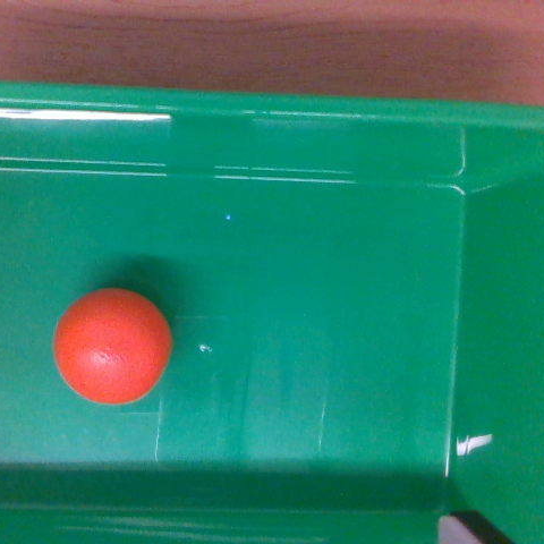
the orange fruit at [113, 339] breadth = 7.0 cm
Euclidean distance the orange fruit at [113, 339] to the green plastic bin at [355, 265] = 17.5 cm
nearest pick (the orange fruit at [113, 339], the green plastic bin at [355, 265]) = the orange fruit
